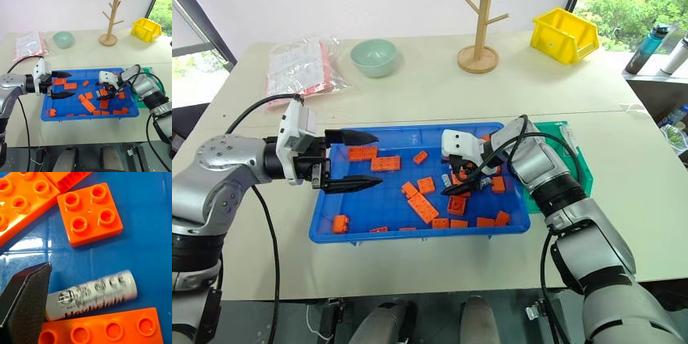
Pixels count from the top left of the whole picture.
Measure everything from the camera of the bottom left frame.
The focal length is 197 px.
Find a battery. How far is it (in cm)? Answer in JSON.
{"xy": [92, 294], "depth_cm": 9.8}
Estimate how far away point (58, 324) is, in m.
0.09
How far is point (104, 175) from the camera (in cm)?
12.9
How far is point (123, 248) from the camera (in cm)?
11.5
